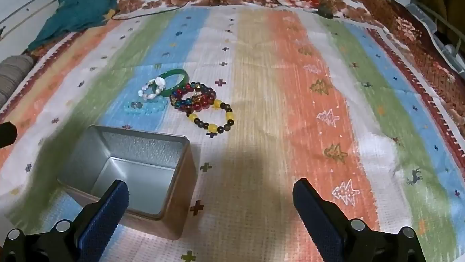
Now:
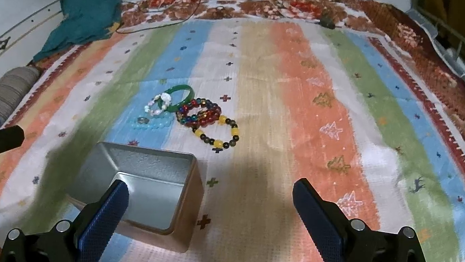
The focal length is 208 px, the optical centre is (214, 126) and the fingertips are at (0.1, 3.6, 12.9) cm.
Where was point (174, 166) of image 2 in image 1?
[167, 149]
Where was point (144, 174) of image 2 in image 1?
[136, 159]
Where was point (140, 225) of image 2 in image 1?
[131, 211]
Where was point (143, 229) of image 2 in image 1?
[134, 214]
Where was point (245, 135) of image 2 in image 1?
[241, 120]
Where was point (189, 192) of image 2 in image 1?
[181, 177]
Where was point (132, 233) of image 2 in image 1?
[124, 219]
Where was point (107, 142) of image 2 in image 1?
[99, 126]
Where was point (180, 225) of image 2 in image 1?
[171, 211]
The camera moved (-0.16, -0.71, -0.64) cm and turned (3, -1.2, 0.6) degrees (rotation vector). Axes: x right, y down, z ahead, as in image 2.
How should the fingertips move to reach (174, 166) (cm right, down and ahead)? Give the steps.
In image 1: (167, 149)
Lens distortion: small
Without the rotation = (167, 149) rotated by (-3, 1.2, -0.6) degrees = (172, 160)
Disparity in y = 160 - 166 = -6 px, too small to triangulate
Depth by eye ≈ 23.8 cm
Right of the camera = (x - centre x) × depth / focal length = (174 - 214) × 23.8 / 208 = -4.6 cm
Down from the camera = (y - centre y) × depth / focal length = (166 - 126) × 23.8 / 208 = 4.6 cm
Offset = (right, down, depth) - fingertips = (-4.6, 4.6, 23.8) - (0.1, 3.6, 12.9) = (-4.7, 1.0, 10.9) cm
If I closed now, would that point be between the fingertips? no
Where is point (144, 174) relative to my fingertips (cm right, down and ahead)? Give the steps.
In image 1: (136, 159)
Lens distortion: small
Without the rotation = (136, 159) rotated by (-3, 1.2, -0.6) degrees = (141, 171)
Disparity in x = 141 - 144 = -3 px, too small to triangulate
Depth by eye ≈ 26.8 cm
Right of the camera ≈ -9.5 cm
Down from the camera ≈ 6.6 cm
Offset = (right, down, depth) - fingertips = (-9.5, 6.6, 26.8) - (0.1, 3.6, 12.9) = (-9.6, 3.0, 13.9) cm
If I closed now, would that point be between the fingertips? no
